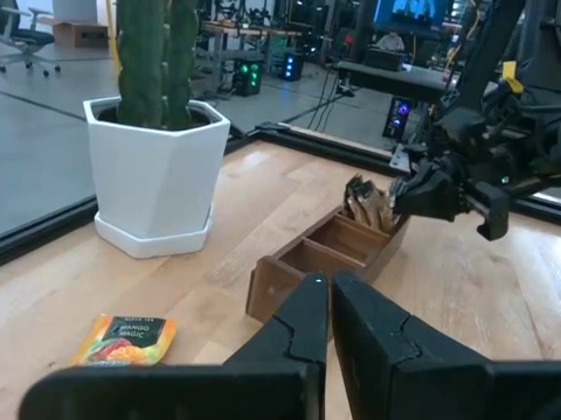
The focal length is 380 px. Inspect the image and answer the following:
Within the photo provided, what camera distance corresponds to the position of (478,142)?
39.9 centimetres

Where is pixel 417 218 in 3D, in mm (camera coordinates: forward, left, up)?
(589, -216, -14)

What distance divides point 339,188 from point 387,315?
58.2 centimetres

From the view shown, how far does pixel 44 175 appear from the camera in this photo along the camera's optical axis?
2120 mm

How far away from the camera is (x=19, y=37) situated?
391.0cm

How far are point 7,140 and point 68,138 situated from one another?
0.345 m

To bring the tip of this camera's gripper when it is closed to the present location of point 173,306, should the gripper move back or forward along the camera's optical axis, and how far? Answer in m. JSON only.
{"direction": "forward", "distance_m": 0.232}

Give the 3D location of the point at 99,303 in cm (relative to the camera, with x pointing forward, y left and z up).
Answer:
(33.0, 15.6, -8.2)

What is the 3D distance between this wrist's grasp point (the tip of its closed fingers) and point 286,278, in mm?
206

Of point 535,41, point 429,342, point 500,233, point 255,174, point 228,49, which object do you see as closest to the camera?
point 429,342

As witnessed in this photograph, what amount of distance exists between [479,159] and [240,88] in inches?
145.32

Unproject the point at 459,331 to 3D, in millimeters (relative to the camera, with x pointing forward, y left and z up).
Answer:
(368, -179, -122)

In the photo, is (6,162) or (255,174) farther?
(6,162)

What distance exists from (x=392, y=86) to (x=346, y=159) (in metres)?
0.602

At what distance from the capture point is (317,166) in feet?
2.405

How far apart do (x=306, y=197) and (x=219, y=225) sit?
16.8 centimetres

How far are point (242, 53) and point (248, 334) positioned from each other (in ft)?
12.713

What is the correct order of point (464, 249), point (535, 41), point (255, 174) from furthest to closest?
point (255, 174), point (464, 249), point (535, 41)

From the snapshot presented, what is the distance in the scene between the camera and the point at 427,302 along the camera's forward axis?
1.322 ft

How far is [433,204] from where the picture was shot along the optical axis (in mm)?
430

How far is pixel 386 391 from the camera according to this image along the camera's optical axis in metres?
0.062

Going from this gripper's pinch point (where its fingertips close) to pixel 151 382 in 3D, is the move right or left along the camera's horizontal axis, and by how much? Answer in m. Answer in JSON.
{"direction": "left", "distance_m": 0.025}

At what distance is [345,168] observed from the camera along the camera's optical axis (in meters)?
0.746

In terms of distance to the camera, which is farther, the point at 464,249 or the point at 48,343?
the point at 464,249

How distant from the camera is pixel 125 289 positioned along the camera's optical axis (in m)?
0.350

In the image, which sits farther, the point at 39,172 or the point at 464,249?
the point at 39,172

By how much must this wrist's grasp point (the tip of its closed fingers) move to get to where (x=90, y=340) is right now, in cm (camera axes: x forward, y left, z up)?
(18.4, 16.0, -8.0)
